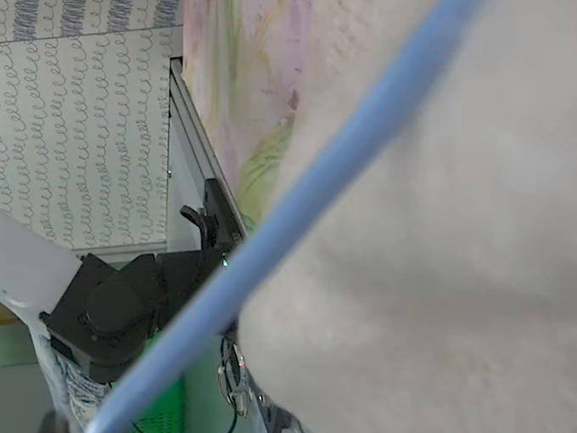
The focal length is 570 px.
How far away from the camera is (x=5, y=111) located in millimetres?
643

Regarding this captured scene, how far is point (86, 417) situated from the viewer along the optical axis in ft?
1.439

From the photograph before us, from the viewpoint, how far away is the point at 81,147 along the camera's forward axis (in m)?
0.716

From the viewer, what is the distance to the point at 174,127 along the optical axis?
70.1 centimetres

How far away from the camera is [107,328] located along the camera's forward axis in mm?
418

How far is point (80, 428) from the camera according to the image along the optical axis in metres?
0.466

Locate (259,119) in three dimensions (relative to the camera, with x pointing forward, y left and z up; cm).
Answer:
(40.7, 2.0, 6.2)

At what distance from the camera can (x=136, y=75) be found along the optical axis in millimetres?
682

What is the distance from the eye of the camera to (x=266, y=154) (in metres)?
0.403

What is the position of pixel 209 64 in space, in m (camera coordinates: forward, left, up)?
(0.520, 0.069, 0.128)

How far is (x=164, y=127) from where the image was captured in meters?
0.742

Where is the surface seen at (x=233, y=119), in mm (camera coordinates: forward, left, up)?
(469, 43, 72)
